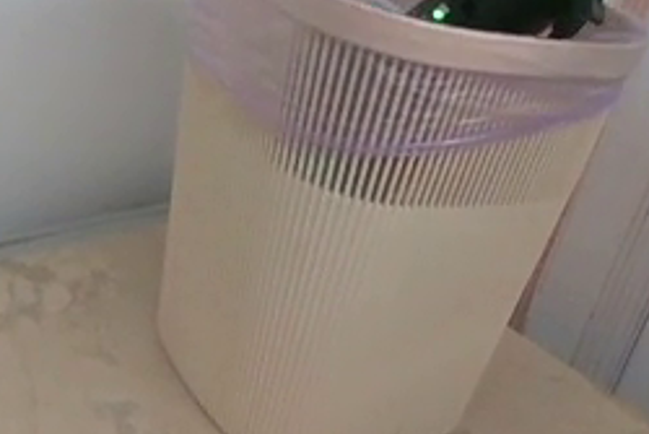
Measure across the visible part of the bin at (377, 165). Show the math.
Physical size ≈ 24.2 cm
Edge pixels: (180, 123), (531, 275)
Apparent size = √((531 − 180)² + (275 − 123)²) = 382 px
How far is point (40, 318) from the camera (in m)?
0.731
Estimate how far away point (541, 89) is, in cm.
53.4
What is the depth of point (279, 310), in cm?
59.7
